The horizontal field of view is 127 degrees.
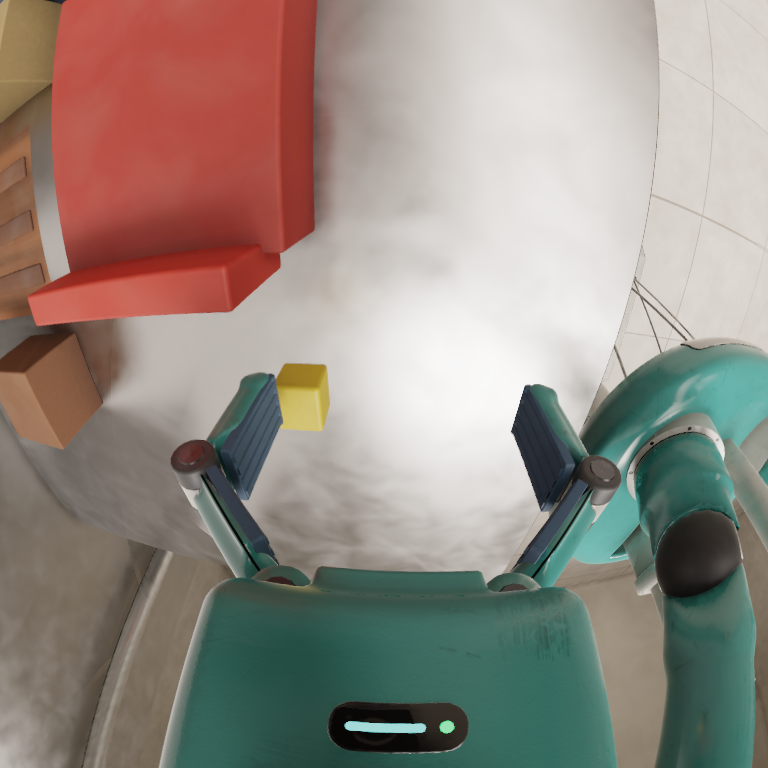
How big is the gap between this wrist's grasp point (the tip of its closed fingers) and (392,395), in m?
0.110

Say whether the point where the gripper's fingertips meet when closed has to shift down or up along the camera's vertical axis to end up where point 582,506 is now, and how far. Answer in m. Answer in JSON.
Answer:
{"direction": "down", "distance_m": 0.025}

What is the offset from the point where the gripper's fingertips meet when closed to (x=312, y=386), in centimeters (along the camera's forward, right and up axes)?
(1.0, -3.6, 0.6)

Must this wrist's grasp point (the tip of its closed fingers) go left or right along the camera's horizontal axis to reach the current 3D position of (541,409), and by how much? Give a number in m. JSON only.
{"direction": "right", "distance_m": 0.050}

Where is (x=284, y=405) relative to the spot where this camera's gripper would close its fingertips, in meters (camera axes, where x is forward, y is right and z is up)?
(0.014, -0.050, -0.002)

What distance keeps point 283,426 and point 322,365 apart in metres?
0.034

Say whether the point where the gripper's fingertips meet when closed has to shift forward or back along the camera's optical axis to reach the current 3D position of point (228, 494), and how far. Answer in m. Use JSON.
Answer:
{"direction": "back", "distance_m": 0.055}

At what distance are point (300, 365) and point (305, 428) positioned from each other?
3.0 cm

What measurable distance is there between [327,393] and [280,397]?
0.025m

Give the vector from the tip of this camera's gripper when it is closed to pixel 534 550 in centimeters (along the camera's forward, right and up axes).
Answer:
(-6.6, 2.9, -3.2)

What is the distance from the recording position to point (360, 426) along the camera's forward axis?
26.3 centimetres

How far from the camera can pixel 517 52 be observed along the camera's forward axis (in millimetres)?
117

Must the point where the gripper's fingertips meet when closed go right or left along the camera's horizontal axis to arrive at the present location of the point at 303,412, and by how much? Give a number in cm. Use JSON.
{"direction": "left", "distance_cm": 4.2}

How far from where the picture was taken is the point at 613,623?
2.058 metres

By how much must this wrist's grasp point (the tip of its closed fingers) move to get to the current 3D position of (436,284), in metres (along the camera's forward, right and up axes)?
(0.064, 0.025, 0.067)

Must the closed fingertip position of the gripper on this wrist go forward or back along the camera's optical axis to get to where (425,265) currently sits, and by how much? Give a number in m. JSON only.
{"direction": "forward", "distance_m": 0.057}

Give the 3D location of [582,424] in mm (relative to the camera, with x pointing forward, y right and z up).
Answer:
(255, 165, -34)

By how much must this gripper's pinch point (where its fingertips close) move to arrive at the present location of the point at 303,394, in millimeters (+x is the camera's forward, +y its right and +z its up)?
(11, -41, 3)

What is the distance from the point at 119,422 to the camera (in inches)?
10.98

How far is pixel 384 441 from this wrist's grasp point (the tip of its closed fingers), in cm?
14.0
